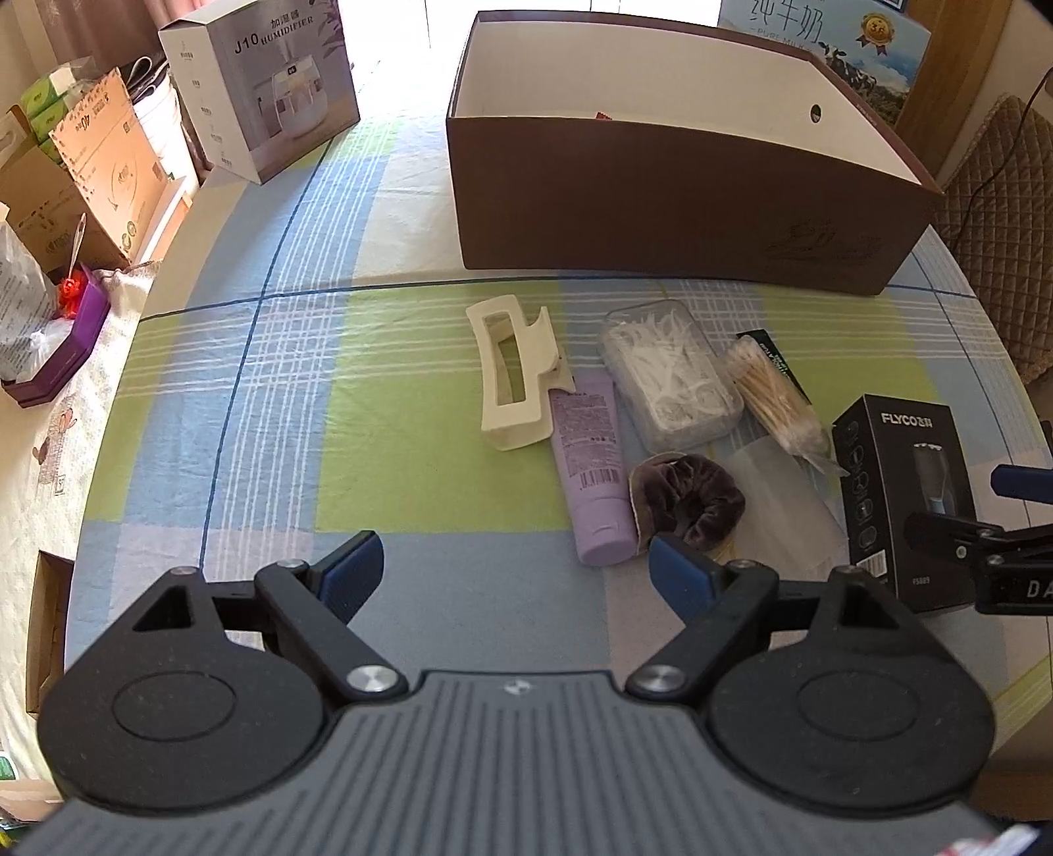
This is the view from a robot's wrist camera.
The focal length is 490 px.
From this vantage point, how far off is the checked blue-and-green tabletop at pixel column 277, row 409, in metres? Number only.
0.277
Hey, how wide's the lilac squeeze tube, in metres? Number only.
0.032
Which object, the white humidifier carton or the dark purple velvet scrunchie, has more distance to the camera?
white humidifier carton
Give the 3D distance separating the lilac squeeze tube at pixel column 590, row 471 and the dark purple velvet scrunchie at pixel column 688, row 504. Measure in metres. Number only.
0.049
